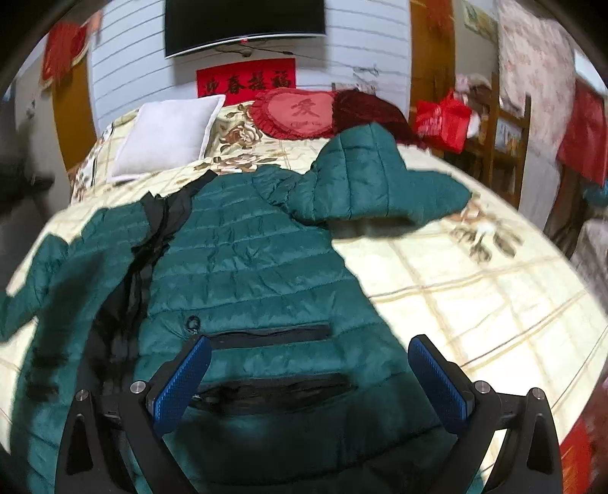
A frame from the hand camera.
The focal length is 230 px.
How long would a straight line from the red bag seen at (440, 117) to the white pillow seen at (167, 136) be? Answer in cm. 121.4 centimeters.
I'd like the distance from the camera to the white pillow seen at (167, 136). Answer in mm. 628 millimeters.
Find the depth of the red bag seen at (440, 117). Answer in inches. 33.1 inches.
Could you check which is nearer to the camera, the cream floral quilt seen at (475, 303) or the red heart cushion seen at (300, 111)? The cream floral quilt.
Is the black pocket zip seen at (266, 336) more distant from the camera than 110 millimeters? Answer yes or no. Yes.
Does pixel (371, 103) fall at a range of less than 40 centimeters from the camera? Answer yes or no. No.
